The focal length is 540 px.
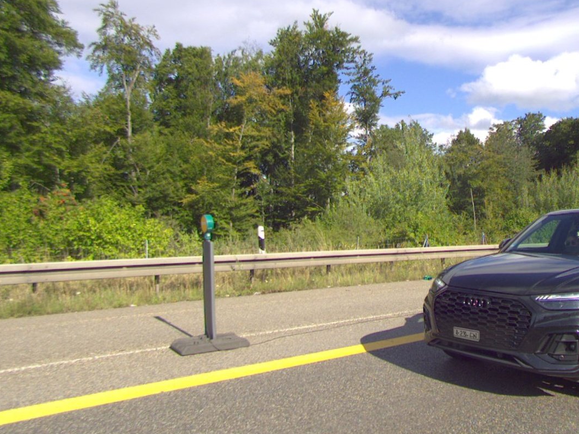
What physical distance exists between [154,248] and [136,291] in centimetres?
935

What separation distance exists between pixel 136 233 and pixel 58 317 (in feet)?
34.5

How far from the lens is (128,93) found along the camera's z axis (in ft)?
174

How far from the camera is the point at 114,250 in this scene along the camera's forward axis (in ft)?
58.9

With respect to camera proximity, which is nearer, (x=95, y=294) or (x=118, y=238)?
(x=95, y=294)

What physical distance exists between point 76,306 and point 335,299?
14.1 feet

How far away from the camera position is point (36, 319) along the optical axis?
824 cm

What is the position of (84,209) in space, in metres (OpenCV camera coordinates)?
(-7.39, -0.25, 21.02)

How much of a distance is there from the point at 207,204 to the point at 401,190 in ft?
55.0

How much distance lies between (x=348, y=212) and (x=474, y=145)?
4413 centimetres

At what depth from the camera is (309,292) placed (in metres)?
10.7

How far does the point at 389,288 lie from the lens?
439 inches

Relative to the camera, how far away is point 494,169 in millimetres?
67732

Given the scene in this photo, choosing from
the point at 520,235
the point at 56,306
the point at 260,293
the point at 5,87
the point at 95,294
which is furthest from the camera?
the point at 5,87

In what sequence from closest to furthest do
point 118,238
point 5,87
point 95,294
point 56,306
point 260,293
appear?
point 56,306 → point 95,294 → point 260,293 → point 118,238 → point 5,87

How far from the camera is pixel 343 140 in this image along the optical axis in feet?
161

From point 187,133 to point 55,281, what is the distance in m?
54.4

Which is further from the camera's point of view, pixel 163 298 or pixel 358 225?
pixel 358 225

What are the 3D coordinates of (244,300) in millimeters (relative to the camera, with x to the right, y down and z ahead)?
(-755, 1426, 9774)

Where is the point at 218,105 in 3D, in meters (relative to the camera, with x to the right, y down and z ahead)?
(-9.43, -14.69, 75.99)

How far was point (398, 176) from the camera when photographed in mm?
37530

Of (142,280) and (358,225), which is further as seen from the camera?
(358,225)

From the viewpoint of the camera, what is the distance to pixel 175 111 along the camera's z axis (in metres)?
72.9
